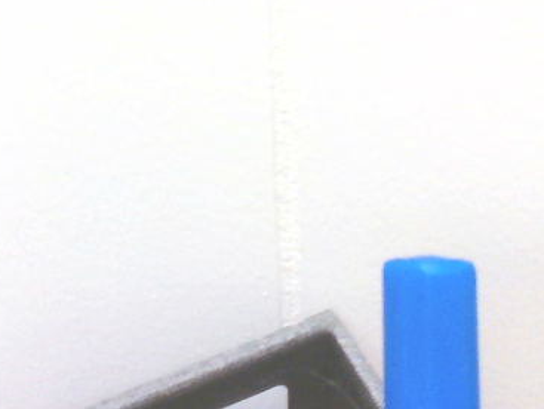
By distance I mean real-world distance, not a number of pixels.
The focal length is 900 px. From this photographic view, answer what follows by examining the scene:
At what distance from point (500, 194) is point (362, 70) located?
4.8cm

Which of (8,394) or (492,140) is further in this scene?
(8,394)

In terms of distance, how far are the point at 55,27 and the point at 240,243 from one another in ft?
0.241

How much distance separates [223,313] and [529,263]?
8.2cm

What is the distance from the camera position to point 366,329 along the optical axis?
0.250 meters

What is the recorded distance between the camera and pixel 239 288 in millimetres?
244

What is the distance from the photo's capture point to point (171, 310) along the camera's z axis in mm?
248

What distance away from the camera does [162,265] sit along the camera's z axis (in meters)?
0.241

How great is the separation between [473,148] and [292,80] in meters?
0.048

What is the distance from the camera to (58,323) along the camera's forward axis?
9.83 inches

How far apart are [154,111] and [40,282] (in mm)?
61

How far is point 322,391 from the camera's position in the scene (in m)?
0.241

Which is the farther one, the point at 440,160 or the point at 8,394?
the point at 8,394

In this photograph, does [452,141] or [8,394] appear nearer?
[452,141]

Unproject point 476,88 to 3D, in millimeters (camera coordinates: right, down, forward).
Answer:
(48, -28, 216)

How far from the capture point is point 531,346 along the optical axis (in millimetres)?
251

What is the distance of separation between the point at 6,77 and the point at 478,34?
112 mm

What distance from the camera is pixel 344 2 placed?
20.7cm

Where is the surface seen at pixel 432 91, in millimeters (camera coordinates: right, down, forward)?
(38, -27, 217)

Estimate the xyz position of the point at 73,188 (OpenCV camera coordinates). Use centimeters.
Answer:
(-5.1, -0.4, 22.9)

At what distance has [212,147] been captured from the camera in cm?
22.4
